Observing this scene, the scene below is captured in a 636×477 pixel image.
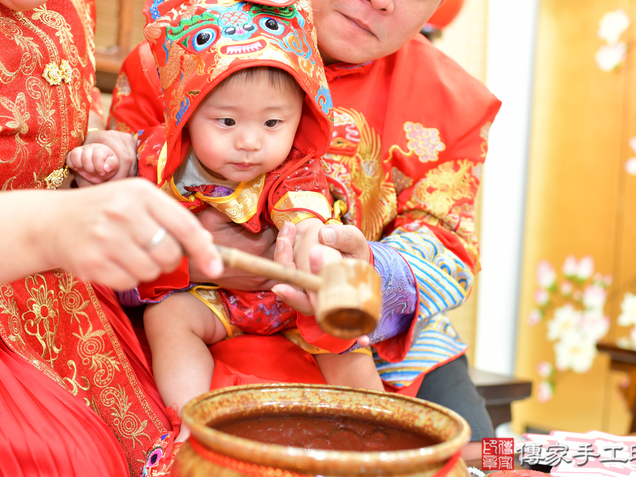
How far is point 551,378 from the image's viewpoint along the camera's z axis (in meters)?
3.31

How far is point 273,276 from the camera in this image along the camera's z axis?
0.52 meters

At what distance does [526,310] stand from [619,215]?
2.18 ft

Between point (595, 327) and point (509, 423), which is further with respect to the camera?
point (595, 327)

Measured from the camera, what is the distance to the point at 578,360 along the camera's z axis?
10.5ft

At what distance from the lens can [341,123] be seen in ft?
3.99

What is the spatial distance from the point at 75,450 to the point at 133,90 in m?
0.70

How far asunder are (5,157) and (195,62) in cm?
27

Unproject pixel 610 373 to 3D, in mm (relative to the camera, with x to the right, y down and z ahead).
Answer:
(1286, 593, 3077)

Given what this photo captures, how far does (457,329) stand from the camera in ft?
9.17

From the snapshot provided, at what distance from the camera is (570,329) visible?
3236mm

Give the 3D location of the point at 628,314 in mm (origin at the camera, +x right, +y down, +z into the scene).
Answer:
(1345, 330, 3024)

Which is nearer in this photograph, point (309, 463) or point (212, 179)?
point (309, 463)

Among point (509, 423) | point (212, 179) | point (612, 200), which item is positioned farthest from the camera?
point (612, 200)

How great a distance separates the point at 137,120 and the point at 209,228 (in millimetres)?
287

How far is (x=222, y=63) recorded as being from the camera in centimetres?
89

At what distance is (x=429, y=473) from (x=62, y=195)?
0.34 m

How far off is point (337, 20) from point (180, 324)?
0.55m

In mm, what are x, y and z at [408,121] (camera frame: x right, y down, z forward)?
(165, -213, 1261)

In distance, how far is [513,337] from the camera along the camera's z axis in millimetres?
3568

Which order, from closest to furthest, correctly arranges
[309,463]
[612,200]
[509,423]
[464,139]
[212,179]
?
[309,463], [212,179], [464,139], [509,423], [612,200]

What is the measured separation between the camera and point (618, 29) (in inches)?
121

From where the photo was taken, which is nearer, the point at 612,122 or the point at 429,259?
the point at 429,259
